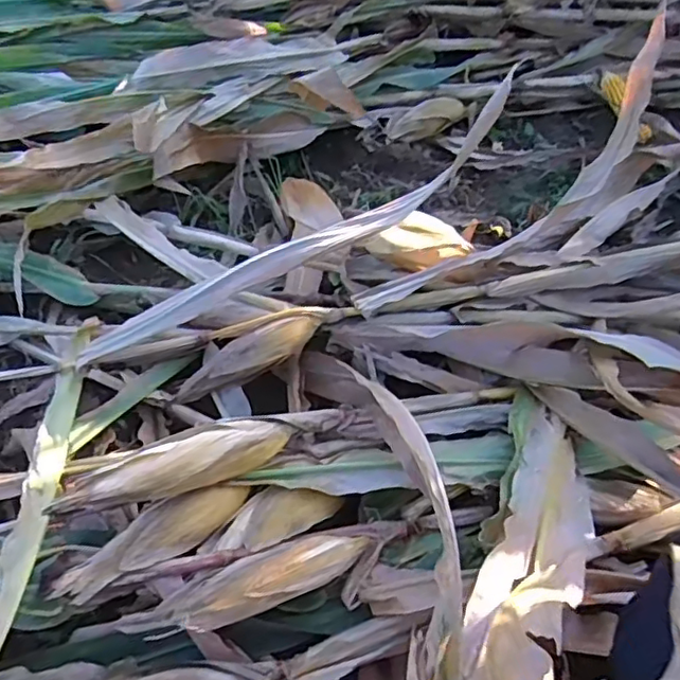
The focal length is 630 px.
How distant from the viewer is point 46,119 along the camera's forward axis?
1.121m

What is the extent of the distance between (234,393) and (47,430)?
0.828 feet

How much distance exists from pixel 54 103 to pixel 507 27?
1005 millimetres

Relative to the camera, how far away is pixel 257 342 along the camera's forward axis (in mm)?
878

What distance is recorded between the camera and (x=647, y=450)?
708 mm

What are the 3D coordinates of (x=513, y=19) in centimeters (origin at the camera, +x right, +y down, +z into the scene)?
(39.1, -72.3, 142.4)

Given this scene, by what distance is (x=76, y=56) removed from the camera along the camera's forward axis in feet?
4.560

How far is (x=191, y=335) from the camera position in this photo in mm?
919

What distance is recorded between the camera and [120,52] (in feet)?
4.607

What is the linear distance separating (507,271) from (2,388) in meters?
0.792

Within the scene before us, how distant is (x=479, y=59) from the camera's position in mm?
1432

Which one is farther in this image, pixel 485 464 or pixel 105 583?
pixel 485 464

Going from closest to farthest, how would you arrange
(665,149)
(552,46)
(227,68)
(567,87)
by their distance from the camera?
(665,149), (227,68), (567,87), (552,46)

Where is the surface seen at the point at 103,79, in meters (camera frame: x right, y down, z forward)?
(-0.490, -0.538, 1.305)

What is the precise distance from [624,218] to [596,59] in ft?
2.009

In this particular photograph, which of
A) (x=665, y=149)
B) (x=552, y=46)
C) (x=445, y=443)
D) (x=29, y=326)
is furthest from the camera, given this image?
(x=552, y=46)

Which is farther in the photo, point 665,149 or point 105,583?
point 665,149

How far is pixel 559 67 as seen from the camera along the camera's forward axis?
4.916ft

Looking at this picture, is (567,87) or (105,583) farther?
(567,87)

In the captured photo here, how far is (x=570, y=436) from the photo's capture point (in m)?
0.797

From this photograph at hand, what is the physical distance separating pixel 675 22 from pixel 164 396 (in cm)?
140.4

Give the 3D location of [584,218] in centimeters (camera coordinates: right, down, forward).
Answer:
(42.3, -21.0, 109.2)

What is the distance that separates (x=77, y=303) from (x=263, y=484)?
1.585 feet
